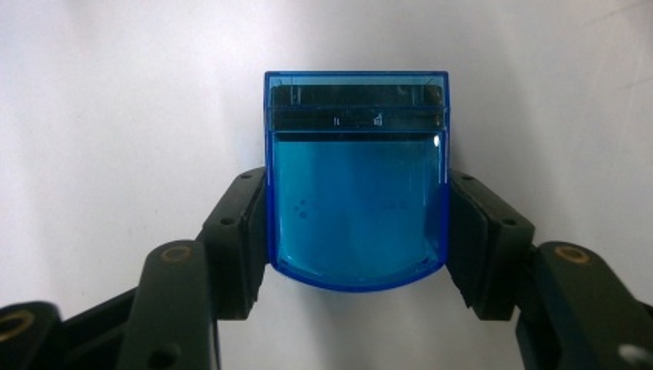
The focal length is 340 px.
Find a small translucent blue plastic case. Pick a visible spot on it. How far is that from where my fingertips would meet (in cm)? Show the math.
Where the fingertips would meet: at (352, 204), depth ≈ 11.2 cm
Small translucent blue plastic case: at (356, 124), depth ≈ 8.6 cm
Forward = object depth - fingertip depth = 8.6 - 11.2 = -2.6 cm
Right of the fingertips ≈ -0.1 cm
Down from the fingertips ≈ -2.2 cm
Total distance = √(forward² + right² + down²) = √((-2.6)² + (-0.1)² + (-2.2)²) = 3.4 cm
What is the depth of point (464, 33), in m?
0.138
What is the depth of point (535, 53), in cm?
13.6
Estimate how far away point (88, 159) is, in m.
0.137
